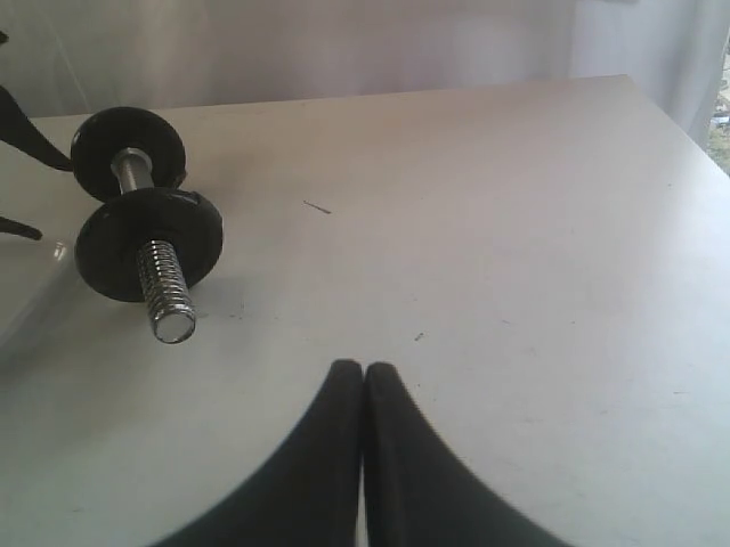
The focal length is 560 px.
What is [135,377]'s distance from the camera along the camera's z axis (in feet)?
1.129

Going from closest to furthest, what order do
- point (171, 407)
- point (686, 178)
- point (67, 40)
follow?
point (171, 407) → point (686, 178) → point (67, 40)

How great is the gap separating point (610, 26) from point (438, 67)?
22.0cm

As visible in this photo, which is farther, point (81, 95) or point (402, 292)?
point (81, 95)

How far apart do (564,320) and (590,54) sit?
52.4cm

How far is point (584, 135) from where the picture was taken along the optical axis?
54.9cm

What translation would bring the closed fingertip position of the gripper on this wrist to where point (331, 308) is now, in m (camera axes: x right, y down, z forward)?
(-0.021, 0.008, 0.255)

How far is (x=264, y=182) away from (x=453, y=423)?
323 mm

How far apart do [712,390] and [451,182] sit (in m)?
0.265

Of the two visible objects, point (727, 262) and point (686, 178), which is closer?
point (727, 262)

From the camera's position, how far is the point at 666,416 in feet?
0.924

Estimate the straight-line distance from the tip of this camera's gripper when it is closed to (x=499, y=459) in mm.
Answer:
179

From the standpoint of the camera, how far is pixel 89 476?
290 millimetres

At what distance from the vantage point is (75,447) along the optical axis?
0.307 metres

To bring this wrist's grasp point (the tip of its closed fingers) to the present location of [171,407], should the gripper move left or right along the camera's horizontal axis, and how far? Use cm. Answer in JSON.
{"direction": "left", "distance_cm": 10.8}

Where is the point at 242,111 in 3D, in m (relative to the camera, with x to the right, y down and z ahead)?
(-0.152, -0.173, 0.706)

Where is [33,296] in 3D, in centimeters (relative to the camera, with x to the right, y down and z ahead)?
(-24.4, 3.5, 42.0)

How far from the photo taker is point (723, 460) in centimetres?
25.9

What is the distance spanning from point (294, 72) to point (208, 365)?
502mm

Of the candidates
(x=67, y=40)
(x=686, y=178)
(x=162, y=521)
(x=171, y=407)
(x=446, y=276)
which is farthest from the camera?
(x=67, y=40)

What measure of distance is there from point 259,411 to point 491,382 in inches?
5.06

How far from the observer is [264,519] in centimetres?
6.3

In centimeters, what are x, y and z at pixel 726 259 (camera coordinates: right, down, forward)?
(23.9, 0.7, 37.5)

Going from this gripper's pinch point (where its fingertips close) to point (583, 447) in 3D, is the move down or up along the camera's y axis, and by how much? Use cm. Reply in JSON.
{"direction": "down", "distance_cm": 6.4}

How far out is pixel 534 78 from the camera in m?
0.754

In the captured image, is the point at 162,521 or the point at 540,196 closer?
the point at 162,521

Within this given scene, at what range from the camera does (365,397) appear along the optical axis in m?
0.098
